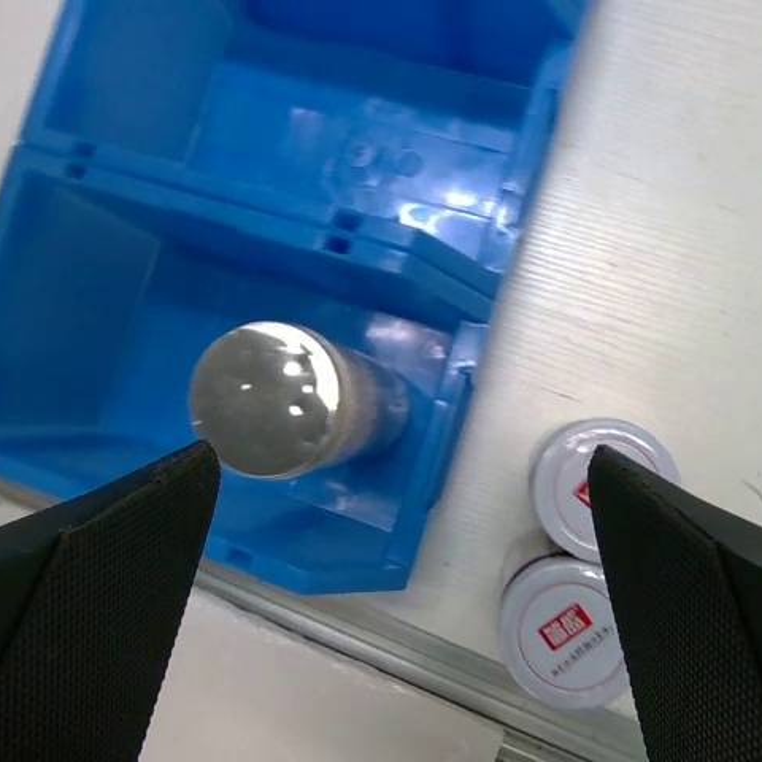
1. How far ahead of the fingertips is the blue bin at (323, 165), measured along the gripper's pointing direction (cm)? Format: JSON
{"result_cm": 27.1}
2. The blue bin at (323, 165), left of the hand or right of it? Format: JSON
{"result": "left"}
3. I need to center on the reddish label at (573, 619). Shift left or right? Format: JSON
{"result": "right"}
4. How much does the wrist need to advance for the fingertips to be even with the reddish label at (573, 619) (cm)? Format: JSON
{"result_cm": 0.7}
